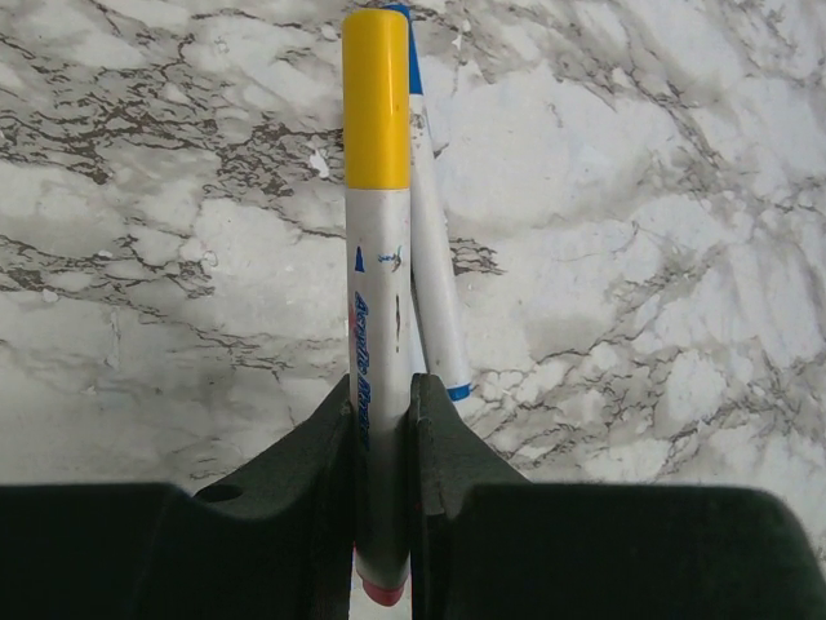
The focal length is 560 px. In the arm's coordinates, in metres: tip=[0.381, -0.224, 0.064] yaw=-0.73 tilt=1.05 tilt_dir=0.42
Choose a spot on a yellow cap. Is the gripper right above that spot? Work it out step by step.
Yellow cap: pixel (374, 29)
Going straight down, the gripper lands at: (306, 375)
Offset right in the image ≈ -0.038 m (measured parallel to the ground, though from here the point appears right of the landing spot)
Offset up in the image ≈ 0.059 m
Image right, in the arm's axes = (cos(yaw), sin(yaw)) = (cos(-0.73), sin(-0.73)) = (0.745, -0.667)
Image up, in the arm's axes = (-sin(yaw), cos(yaw)) = (0.667, 0.745)
Move = offset right · image right + offset up · image up = -0.038 · (0.745, -0.667) + 0.059 · (0.667, 0.745) = (0.011, 0.069) m
New position = tip + move = (0.381, -0.224) + (0.011, 0.069) = (0.392, -0.155) m
Length of the move = √(0.011² + 0.069²) = 0.070 m
Lined up (within 0.02 m)? 0.070 ≥ 0.02, so no
